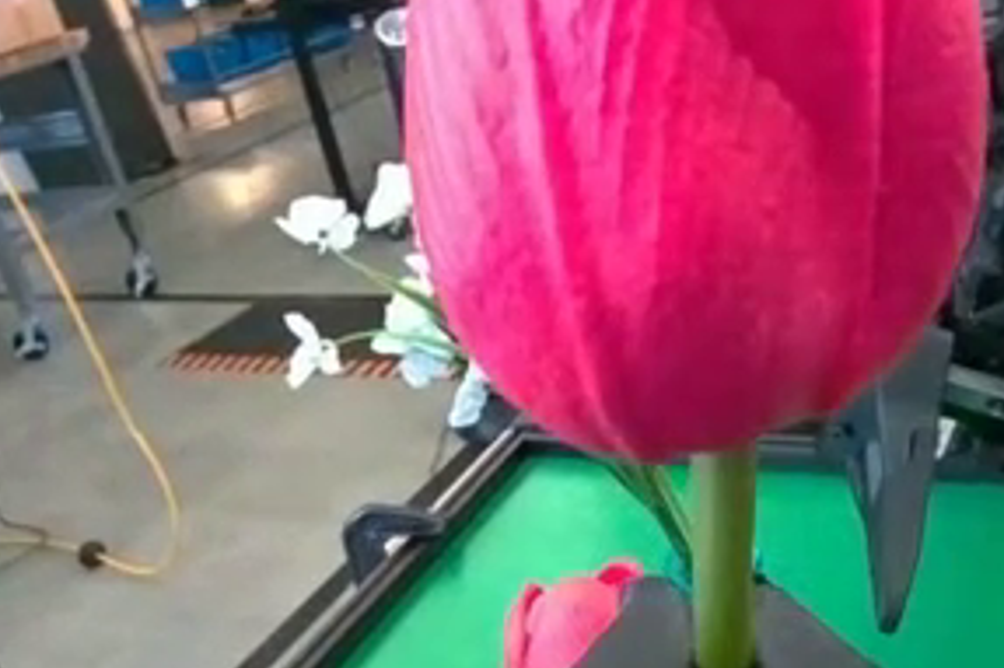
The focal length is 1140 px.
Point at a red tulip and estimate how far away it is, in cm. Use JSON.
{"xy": [694, 110], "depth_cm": 7.3}
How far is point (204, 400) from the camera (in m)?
3.467
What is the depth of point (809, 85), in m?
0.074
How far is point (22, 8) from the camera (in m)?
3.747
